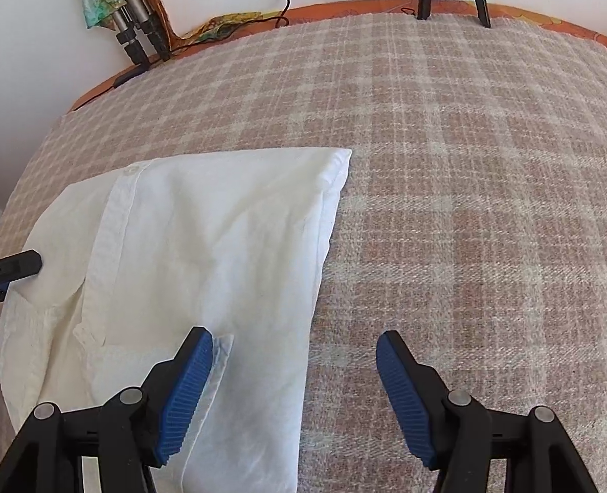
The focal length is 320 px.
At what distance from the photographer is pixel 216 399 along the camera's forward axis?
0.357ft

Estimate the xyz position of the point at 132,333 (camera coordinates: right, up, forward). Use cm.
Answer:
(-8.3, -4.2, 13.4)

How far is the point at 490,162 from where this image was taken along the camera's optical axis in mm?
156

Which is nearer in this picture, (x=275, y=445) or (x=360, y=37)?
(x=275, y=445)

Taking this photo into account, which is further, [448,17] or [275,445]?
[448,17]

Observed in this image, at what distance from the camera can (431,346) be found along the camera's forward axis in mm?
122

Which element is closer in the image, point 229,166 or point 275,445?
point 275,445

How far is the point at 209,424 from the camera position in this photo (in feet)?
0.342

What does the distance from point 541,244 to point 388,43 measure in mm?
216

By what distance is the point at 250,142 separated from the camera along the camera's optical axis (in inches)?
8.29

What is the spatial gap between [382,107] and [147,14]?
14.32 inches

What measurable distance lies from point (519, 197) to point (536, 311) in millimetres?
63

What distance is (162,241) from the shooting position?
0.156 metres

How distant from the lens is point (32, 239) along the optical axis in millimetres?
202

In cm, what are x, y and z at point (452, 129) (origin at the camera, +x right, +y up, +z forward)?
(9.4, 7.4, 17.4)

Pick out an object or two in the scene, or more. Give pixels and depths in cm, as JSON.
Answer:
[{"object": "pink checked blanket", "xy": [493, 238], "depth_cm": 13.5}, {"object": "small white cotton shirt", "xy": [207, 259], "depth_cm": 13.8}]

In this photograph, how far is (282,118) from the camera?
0.706 feet

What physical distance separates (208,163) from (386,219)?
105mm
